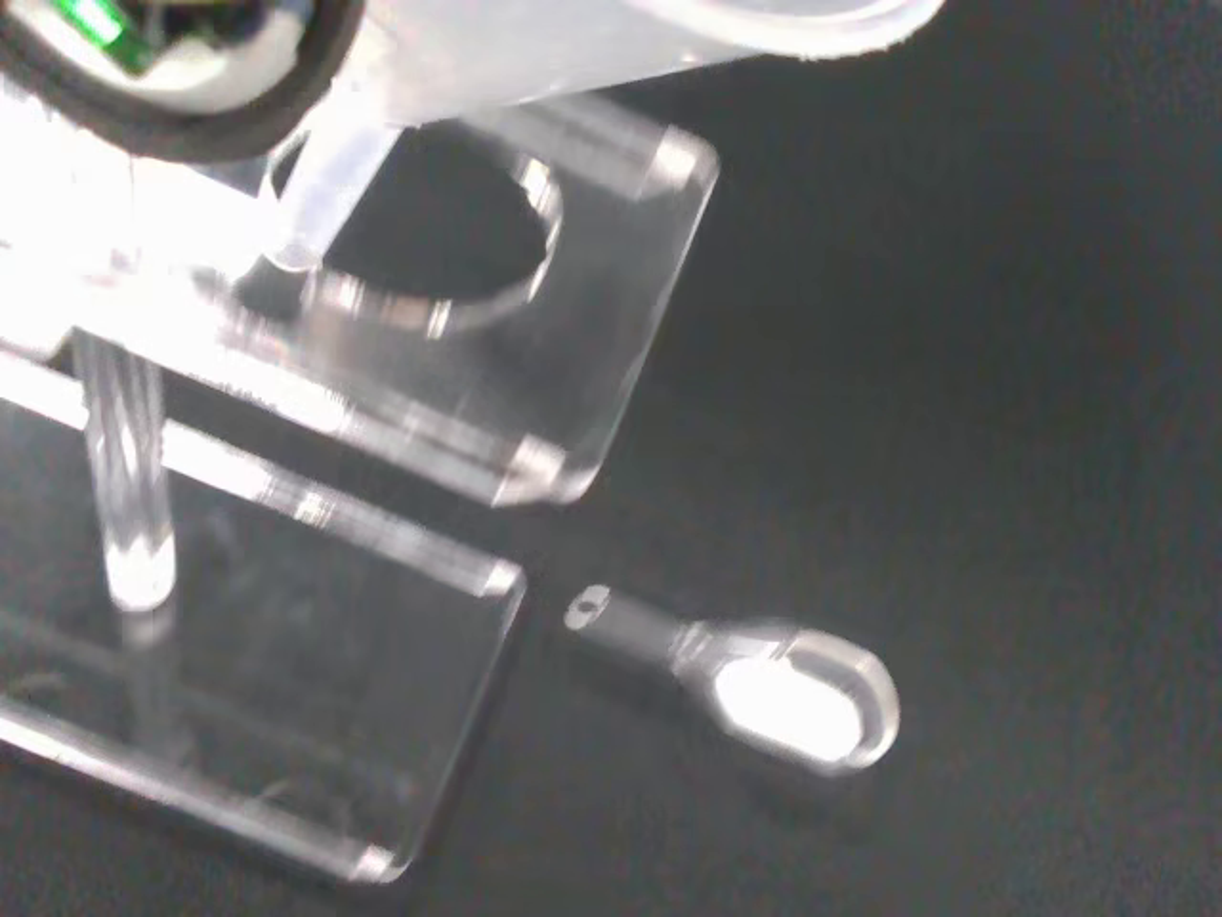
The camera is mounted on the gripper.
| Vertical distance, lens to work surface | 13 inches. |
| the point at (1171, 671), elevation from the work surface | 0 inches. |
